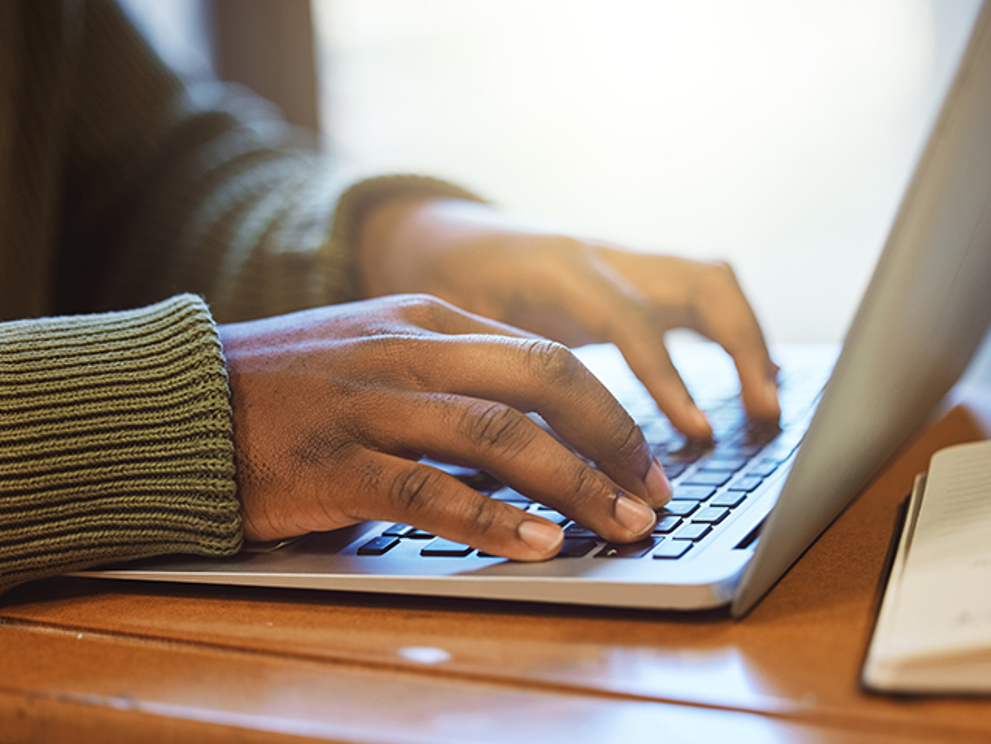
How far does the laptop keyboard lie from the point of view of this shot (inches)? A rough figure will do. Digits only.
Answer: 18
